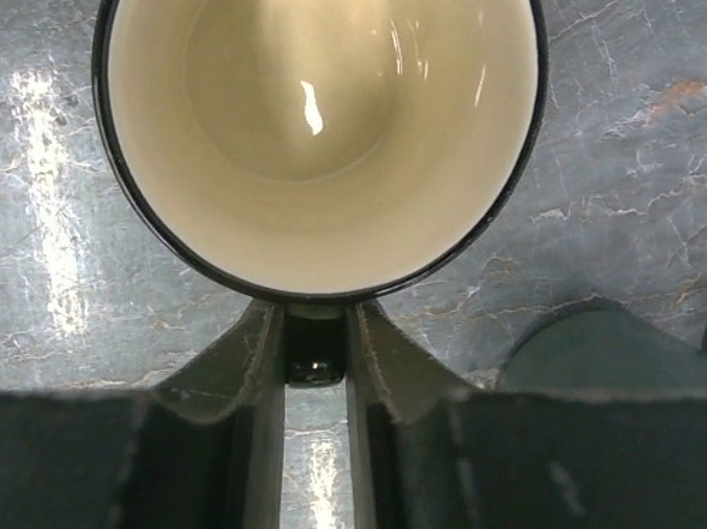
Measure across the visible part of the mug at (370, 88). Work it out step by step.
Real span ≈ 8.8 cm
Edge pixels: (93, 88), (545, 88)
Span in pixels = 545 - 93 = 452 px
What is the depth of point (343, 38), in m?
0.17
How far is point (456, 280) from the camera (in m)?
0.22
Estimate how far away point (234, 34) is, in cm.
16.0
